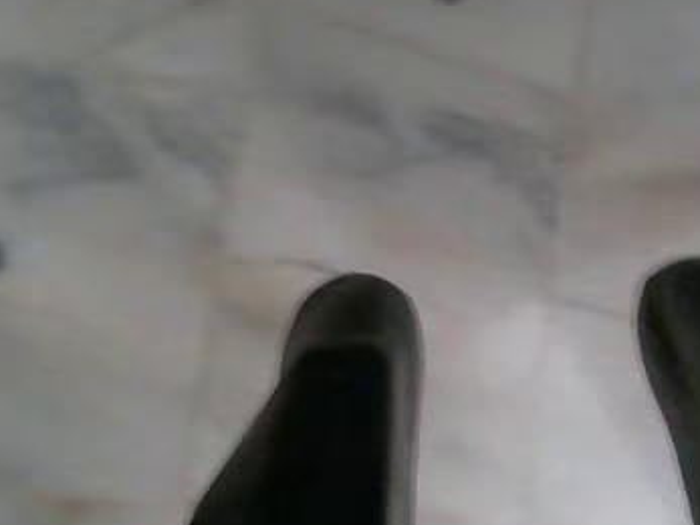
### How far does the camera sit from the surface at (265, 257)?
Maybe 691 millimetres.

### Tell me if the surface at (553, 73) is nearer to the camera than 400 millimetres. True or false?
False.

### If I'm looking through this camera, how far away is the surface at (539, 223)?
692 millimetres, roughly.

